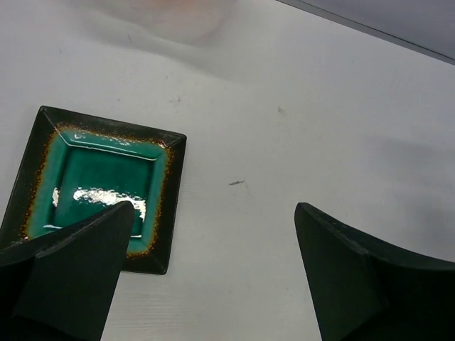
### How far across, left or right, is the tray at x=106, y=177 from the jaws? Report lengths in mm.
162 mm left

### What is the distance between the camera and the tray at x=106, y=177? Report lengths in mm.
Approx. 393 mm

